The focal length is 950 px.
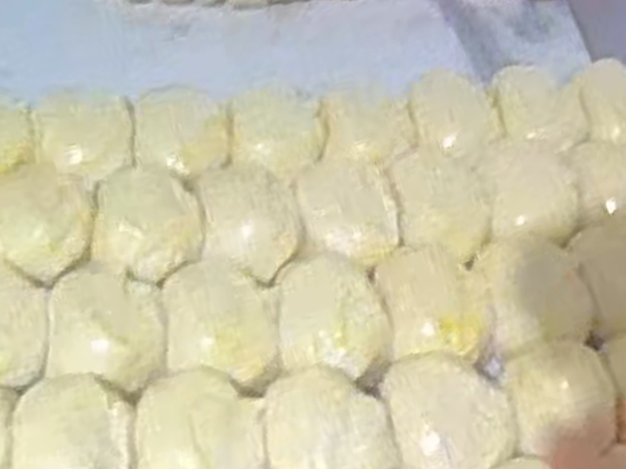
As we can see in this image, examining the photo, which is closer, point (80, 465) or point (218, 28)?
point (80, 465)

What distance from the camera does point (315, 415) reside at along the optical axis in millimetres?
390

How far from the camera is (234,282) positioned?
43.3 cm

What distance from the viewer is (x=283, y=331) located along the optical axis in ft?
1.369

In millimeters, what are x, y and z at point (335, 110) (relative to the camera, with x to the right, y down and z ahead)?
(12, -64, 491)

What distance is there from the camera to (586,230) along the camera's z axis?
1.503 ft

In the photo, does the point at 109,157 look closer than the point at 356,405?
No

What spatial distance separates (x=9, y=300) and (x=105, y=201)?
6.5 cm

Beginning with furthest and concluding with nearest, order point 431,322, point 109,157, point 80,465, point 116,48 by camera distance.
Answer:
1. point 116,48
2. point 109,157
3. point 431,322
4. point 80,465

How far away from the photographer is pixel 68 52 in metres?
0.558

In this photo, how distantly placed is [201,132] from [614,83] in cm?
22.5

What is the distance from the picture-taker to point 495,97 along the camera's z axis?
0.507 m

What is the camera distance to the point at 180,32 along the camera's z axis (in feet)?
1.864

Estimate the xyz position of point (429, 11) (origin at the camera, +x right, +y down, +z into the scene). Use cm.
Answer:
(7.3, -14.0, 58.8)

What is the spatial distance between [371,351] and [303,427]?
1.88 inches

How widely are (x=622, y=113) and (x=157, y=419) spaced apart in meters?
0.290

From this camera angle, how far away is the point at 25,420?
1.264ft

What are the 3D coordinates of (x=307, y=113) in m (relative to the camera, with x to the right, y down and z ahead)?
(-0.003, -0.062, 0.490)

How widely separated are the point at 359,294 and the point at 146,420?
105 mm

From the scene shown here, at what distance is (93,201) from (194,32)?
158mm

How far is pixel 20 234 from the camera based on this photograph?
1.426 ft

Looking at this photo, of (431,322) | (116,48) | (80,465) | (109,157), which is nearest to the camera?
(80,465)
